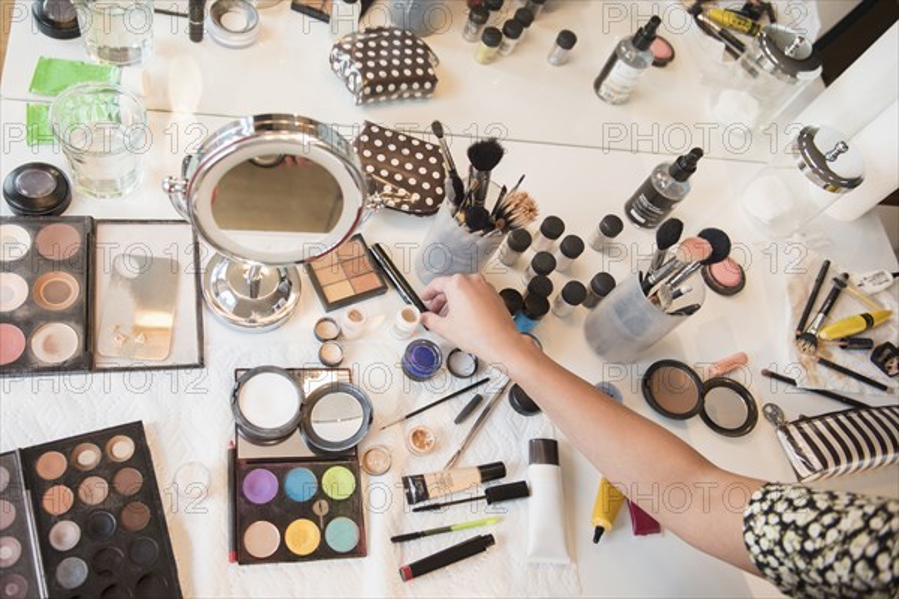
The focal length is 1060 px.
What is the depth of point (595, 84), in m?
1.275
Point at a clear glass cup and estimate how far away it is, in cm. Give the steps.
Pixel: (101, 137)
Endpoints: (83, 84), (122, 195)
Size in the image = sqrt((122 - 83)^2 + (195 - 84)^2) = 118 px
Physical size: about 11.5 cm
Distance from the camera = focal length * physical size / size in the image = 1060 * 11.5 / 118 = 103.3 cm
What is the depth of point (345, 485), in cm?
95.7
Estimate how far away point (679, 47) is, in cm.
135.0
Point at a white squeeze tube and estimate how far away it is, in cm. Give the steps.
Pixel: (546, 505)
Endpoints: (543, 439), (549, 562)
Size in the image = sqrt((549 - 543)^2 + (562 - 439)^2) = 123 px
Physical size: about 11.4 cm
Distance from the camera = focal length * physical size / size in the image = 1060 * 11.4 / 123 = 98.2 cm
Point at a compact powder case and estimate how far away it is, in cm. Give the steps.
Pixel: (700, 399)
Endpoints: (643, 378), (757, 420)
Size in the image = sqrt((757 - 643)^2 + (420 - 378)^2) = 121 px
Physical size: about 12.4 cm
Distance from the camera = focal length * physical size / size in the image = 1060 * 12.4 / 121 = 108.6 cm
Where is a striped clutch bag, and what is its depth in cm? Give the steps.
Pixel: (841, 442)
Endpoints: (784, 451), (898, 433)
Size in the image = sqrt((898 - 784)^2 + (451 - 433)^2) = 115 px
Physical size: about 11.4 cm
Distance from the camera = focal length * physical size / size in the image = 1060 * 11.4 / 115 = 105.1 cm
